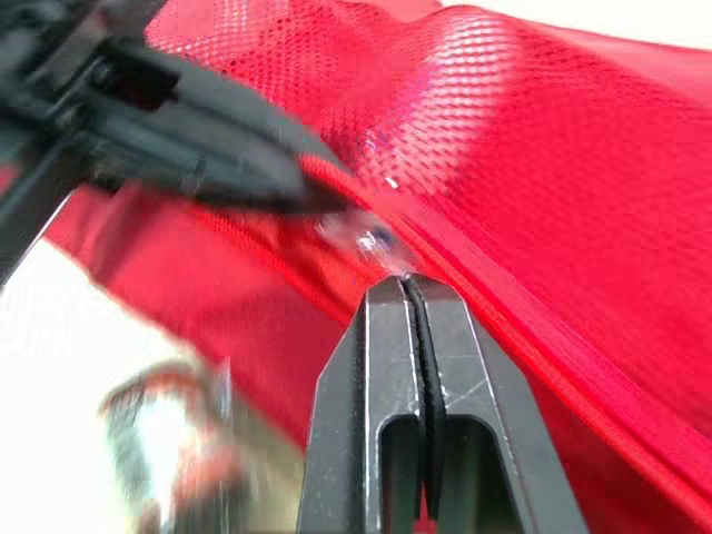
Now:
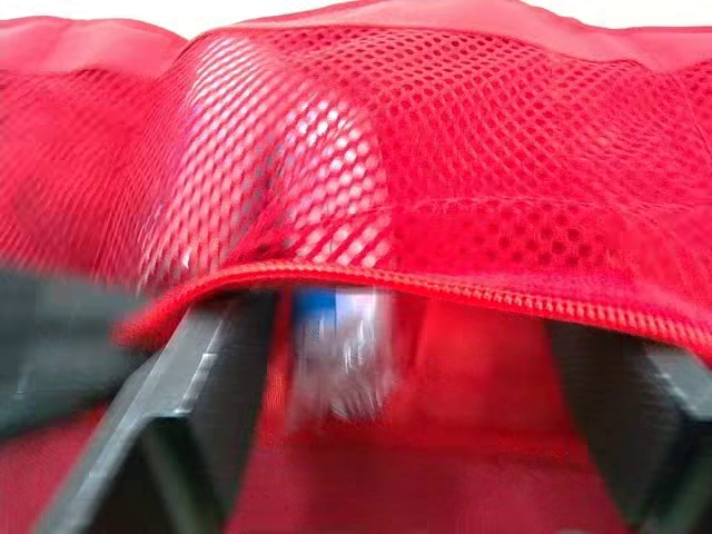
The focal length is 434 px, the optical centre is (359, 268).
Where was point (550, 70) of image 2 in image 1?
out of view
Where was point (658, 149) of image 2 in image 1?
out of view
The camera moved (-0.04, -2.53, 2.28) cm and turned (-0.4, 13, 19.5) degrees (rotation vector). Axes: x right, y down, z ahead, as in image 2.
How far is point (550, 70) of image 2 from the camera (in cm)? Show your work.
Match in image 1: out of view, so can't triangulate
Estimated depth ~ 12.2 cm
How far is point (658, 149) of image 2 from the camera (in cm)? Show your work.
Match in image 1: out of view, so can't triangulate
Estimated depth ~ 11.3 cm
